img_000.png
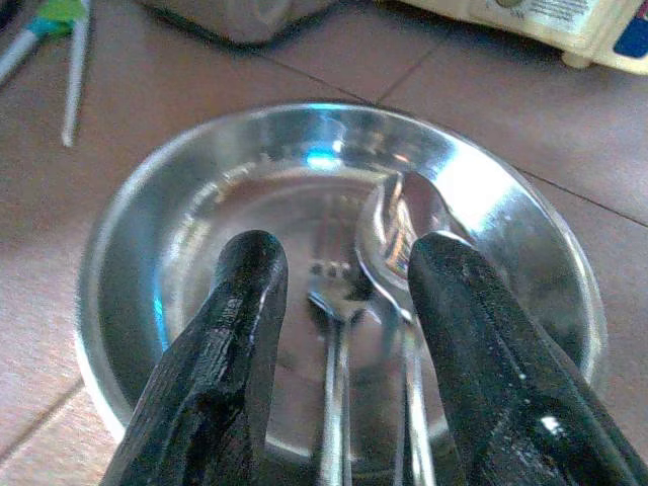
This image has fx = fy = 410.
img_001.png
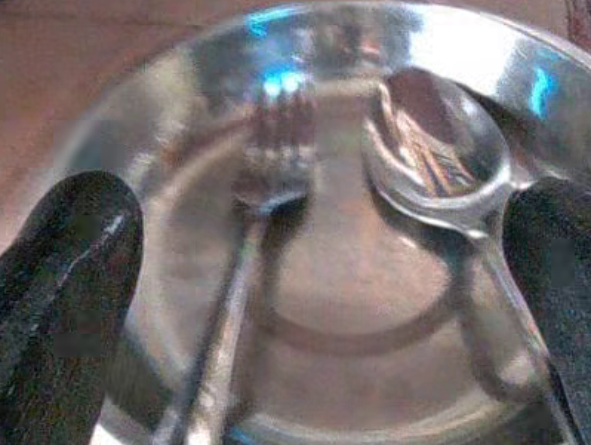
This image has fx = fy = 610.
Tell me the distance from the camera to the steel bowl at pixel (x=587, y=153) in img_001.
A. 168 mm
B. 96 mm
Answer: A. 168 mm
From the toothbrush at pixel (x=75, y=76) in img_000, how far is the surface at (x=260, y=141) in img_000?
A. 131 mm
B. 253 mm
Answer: A. 131 mm
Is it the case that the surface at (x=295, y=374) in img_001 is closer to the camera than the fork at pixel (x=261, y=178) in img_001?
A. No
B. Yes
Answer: B. Yes
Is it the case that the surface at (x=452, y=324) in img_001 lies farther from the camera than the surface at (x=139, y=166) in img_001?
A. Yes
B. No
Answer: B. No
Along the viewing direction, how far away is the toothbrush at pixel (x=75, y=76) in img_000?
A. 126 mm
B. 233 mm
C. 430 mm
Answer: B. 233 mm
